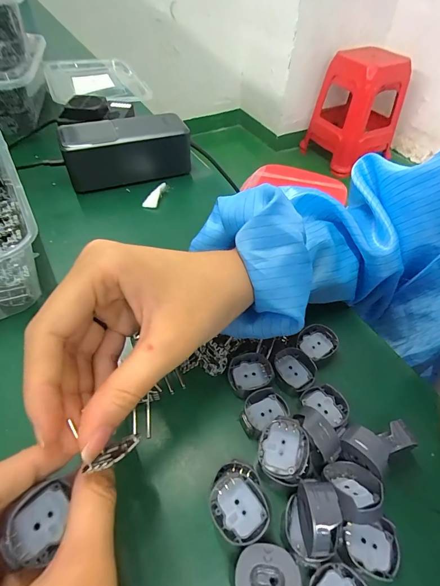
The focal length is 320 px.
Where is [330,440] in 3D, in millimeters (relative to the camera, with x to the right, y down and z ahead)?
(58, 78, 171)

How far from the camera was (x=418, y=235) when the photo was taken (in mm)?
233

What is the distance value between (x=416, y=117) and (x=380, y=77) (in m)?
0.412

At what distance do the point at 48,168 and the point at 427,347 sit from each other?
0.385 m

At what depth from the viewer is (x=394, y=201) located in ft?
0.802

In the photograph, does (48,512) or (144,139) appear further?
(144,139)

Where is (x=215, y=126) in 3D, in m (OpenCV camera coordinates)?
(-0.027, -1.077, 2.104)

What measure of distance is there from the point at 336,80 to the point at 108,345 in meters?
1.891

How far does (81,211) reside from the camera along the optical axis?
0.326 metres

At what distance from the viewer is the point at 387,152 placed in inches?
72.40

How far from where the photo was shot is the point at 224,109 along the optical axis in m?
2.063

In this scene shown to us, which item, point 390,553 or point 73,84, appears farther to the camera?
point 73,84

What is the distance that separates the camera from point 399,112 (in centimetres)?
170.7

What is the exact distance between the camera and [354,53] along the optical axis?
161.6 centimetres

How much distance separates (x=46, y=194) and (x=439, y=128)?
83.01 inches

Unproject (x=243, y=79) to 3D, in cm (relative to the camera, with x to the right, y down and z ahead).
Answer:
(14.5, -129.8, 197.5)

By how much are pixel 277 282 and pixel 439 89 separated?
2.148 metres

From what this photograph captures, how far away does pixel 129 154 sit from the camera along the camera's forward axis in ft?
1.109

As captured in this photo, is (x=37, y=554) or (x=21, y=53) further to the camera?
(x=21, y=53)

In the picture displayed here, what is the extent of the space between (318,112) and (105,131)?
1828 millimetres

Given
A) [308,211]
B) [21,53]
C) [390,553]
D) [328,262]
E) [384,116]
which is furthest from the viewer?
[384,116]

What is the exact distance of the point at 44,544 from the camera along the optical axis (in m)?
0.121

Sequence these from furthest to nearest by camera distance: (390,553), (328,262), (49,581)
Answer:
(328,262), (390,553), (49,581)
